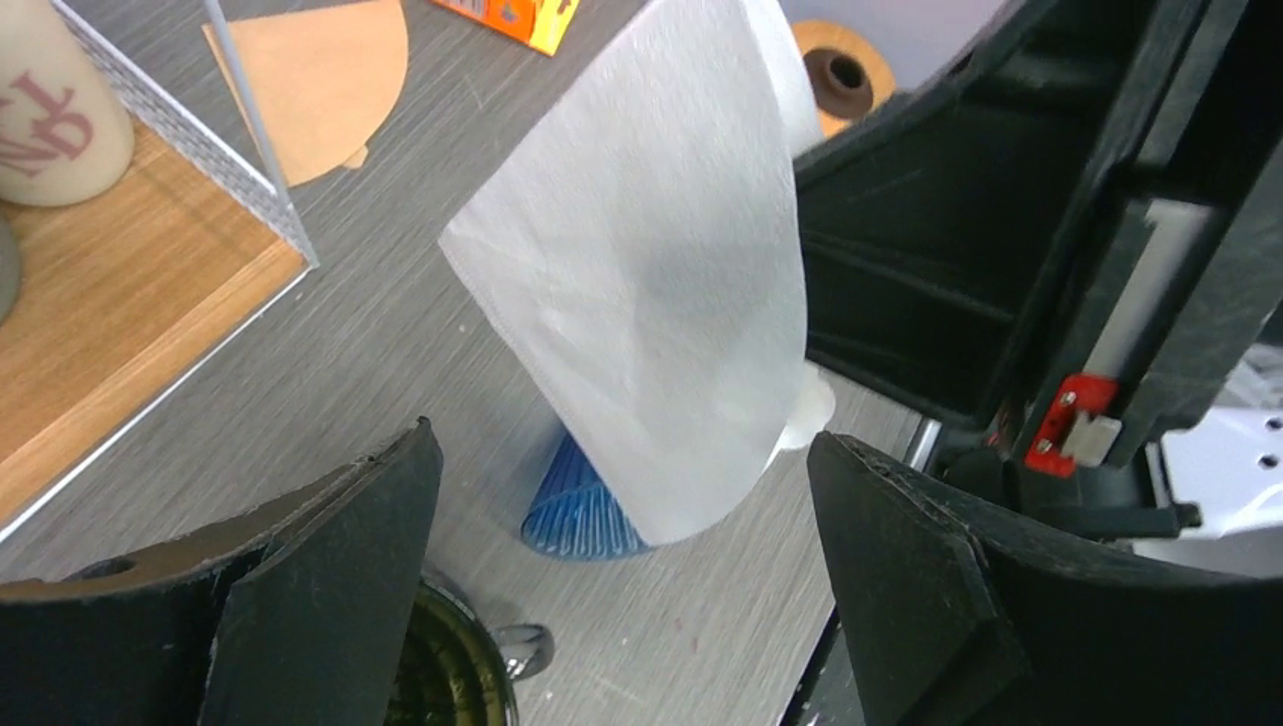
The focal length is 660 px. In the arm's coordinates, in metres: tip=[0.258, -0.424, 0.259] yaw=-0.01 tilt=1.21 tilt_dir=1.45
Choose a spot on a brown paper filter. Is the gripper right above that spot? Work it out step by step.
Brown paper filter: pixel (326, 77)
Where the gripper would land: (510, 528)
Offset right in the picture ≈ -0.134 m
Offset up in the picture ≈ 0.268 m
Picture right, in the arm's axes = (cos(yaw), sin(yaw)) = (cos(-0.01), sin(-0.01)) = (1.000, -0.010)
Picture up, in the arm's axes = (-sin(yaw), cos(yaw)) = (0.010, 1.000)
Move = offset right · picture right + offset up · picture up = -0.134 · (1.000, -0.010) + 0.268 · (0.010, 1.000) = (-0.131, 0.269) m
Target = tip + move = (0.258, -0.424) + (-0.131, 0.269) = (0.127, -0.155) m
Distance to move = √((-0.131)² + 0.269²) = 0.299 m
Lined up (within 0.02 m)? 0.299 ≥ 0.02, so no
